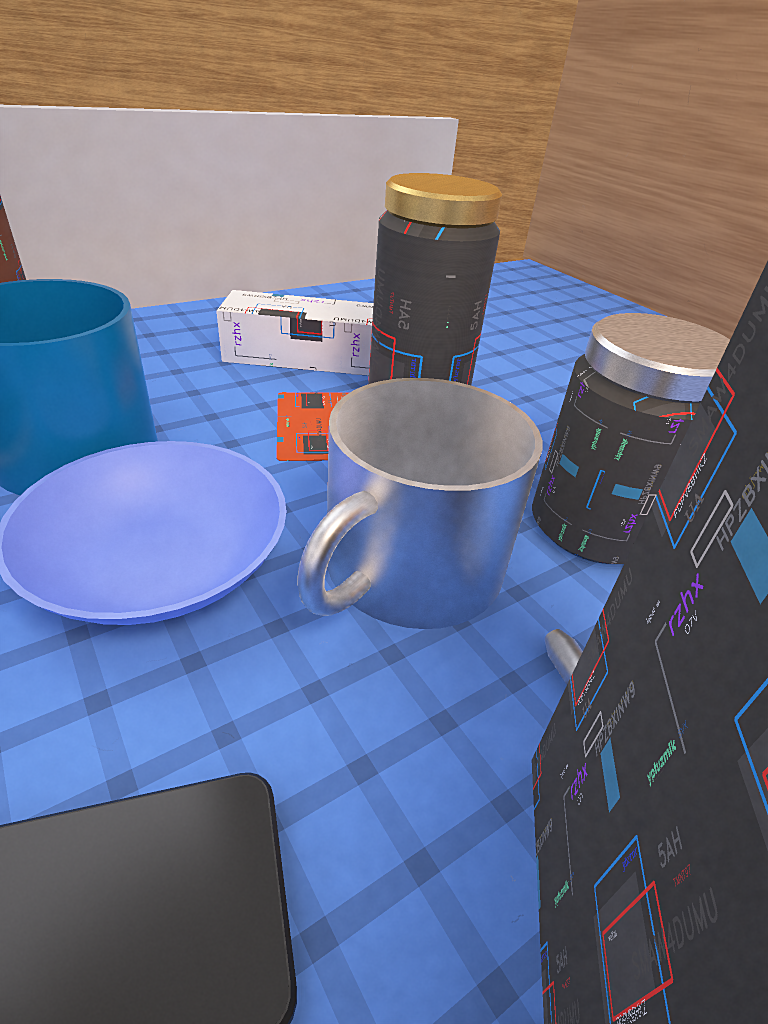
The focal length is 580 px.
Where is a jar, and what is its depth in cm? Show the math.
Pixel: (432, 276)
Edges: (375, 276), (489, 284)
Size in pixels = √((489 - 375)² + (284 - 276)²) = 114 px
Real size ≈ 6.5 cm
Distance from the camera = focal length × real size / size in pixels = 580 × 6.5 / 114 = 33.1 cm
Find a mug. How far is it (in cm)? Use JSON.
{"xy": [413, 525], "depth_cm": 21.9}
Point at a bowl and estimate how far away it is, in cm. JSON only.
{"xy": [141, 532], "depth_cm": 28.5}
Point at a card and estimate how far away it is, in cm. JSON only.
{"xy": [304, 425], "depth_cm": 38.0}
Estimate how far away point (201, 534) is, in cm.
28.7
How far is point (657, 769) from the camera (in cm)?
11.2
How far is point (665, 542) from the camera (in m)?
0.12
